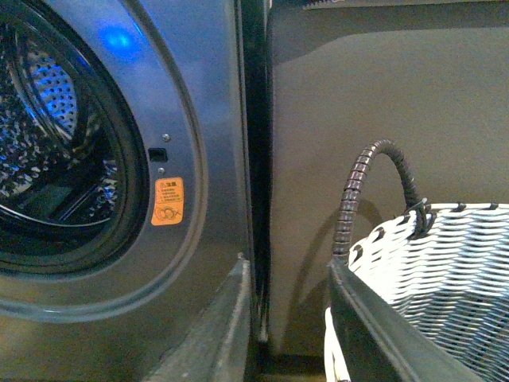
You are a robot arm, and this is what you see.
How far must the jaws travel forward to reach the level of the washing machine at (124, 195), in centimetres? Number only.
22.8
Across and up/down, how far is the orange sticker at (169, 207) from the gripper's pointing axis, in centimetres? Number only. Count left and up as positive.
(10.4, -11.7)
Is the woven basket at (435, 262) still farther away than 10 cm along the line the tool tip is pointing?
yes
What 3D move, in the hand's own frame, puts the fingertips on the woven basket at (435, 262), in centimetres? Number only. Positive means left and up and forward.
(-17.9, -15.4, 17.3)
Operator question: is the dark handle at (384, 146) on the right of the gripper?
yes
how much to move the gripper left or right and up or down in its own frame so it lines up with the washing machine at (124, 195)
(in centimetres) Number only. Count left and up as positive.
(15.4, -10.7)
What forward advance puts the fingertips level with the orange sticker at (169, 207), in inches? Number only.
8.7
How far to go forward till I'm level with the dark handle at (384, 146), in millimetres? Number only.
140
